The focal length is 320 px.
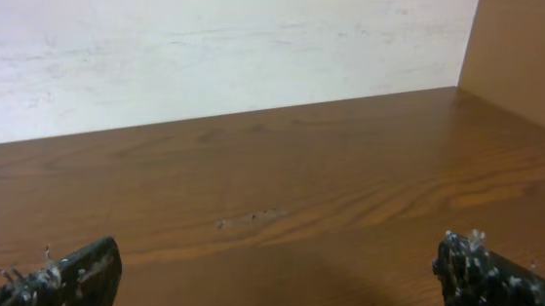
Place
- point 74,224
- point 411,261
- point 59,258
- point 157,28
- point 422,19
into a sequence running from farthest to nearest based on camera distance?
point 422,19, point 157,28, point 74,224, point 59,258, point 411,261

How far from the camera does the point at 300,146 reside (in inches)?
19.37

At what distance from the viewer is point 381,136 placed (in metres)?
0.508

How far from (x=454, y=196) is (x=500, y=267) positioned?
0.343 m

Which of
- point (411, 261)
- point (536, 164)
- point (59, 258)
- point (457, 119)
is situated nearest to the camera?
point (411, 261)

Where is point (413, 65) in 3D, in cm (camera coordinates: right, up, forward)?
(28.7, 17.7, 64.1)

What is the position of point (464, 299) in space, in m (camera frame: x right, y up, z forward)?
(0.052, -0.039, 0.083)

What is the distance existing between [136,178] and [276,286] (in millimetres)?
265

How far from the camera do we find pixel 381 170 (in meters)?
0.426

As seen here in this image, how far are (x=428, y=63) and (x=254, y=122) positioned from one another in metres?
0.380

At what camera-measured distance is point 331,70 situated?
2.004 ft

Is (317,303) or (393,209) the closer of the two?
(317,303)

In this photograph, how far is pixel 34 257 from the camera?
1.061ft

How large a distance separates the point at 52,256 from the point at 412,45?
66.6 cm

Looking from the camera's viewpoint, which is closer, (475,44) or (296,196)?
(296,196)

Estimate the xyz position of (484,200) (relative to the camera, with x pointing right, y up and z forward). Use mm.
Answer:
(246, -55, 364)

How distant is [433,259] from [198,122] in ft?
1.451

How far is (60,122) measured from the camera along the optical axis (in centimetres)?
55.4

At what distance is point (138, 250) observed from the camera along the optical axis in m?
0.324

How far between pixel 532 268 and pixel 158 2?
1.897ft

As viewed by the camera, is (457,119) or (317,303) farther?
(457,119)

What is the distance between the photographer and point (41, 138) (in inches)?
22.01

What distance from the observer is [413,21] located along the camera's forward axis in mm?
598
